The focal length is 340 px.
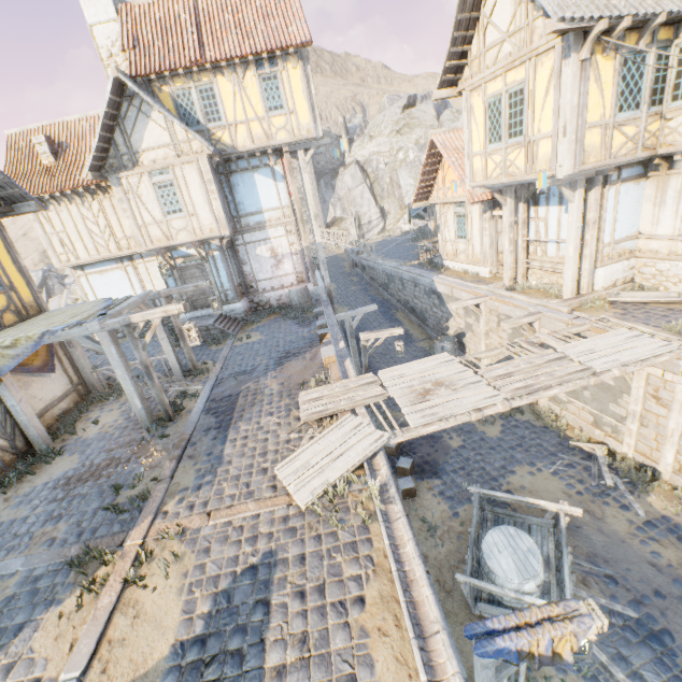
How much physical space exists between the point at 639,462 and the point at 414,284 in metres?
12.1

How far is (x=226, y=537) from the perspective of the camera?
5.50 metres

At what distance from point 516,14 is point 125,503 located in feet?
47.9

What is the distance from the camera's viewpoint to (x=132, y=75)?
12.4 m

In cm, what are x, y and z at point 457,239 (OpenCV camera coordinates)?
(582, -506, 1716)

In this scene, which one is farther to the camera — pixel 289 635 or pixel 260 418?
pixel 260 418

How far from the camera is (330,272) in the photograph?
2812cm

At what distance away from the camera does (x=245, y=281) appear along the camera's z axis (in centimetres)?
1652

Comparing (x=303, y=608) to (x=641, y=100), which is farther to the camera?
(x=641, y=100)

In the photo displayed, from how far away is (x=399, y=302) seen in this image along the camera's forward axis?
2132cm

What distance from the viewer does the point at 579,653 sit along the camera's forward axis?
4.42 m

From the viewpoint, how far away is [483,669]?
4005mm

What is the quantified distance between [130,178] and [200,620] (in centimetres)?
1517

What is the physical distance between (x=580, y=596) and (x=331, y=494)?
543 centimetres

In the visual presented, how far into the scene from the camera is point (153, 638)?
4330mm

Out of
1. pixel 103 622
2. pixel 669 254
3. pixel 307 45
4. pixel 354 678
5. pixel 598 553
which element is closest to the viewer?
pixel 354 678

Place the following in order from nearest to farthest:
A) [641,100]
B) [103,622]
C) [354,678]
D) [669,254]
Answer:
[354,678], [103,622], [641,100], [669,254]

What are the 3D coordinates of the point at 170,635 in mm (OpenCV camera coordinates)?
(-2145, 3702, 4326)

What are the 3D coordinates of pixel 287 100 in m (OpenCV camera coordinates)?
(-2.10, -9.52, 13.62)

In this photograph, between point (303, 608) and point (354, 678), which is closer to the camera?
point (354, 678)

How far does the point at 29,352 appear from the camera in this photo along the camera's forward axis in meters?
7.86

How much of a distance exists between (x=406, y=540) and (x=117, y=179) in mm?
16066

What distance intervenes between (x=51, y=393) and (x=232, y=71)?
1288 cm
